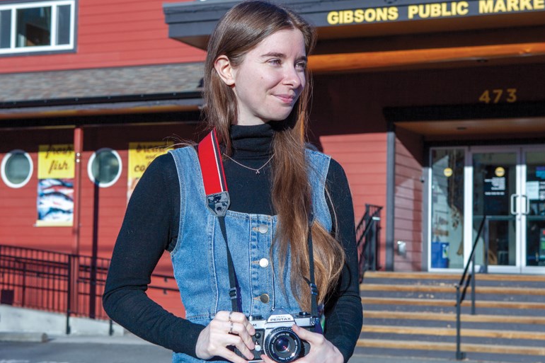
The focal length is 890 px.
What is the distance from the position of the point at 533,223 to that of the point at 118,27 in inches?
334

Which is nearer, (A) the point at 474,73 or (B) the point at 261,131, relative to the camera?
(B) the point at 261,131

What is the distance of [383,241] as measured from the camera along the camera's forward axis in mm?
14679

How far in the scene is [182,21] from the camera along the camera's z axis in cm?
1315

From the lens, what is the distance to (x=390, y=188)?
1452 cm

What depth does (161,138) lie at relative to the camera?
16.4 meters

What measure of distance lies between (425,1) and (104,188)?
295 inches

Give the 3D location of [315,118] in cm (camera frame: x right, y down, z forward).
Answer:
(73, -107, 1523)

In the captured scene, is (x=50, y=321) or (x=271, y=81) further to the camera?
(x=50, y=321)

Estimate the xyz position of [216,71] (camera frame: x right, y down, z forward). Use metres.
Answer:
(-0.14, -0.27, 2.22)

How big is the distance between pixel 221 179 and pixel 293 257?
0.25 metres

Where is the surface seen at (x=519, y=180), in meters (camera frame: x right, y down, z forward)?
(4.23, -0.01, 15.23)

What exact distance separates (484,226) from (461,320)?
10.6 ft

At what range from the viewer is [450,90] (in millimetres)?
14280

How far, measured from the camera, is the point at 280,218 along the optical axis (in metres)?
2.07

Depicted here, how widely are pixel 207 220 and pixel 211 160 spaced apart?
153 mm

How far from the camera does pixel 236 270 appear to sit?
2.03 m

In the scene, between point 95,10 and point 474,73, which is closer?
point 474,73

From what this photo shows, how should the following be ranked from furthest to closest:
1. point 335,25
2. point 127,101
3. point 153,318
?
1. point 127,101
2. point 335,25
3. point 153,318

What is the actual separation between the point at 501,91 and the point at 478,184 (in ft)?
7.12

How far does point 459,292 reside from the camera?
1177 centimetres

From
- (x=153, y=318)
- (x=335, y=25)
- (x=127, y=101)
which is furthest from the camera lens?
(x=127, y=101)

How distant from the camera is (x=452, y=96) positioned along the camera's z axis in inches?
562
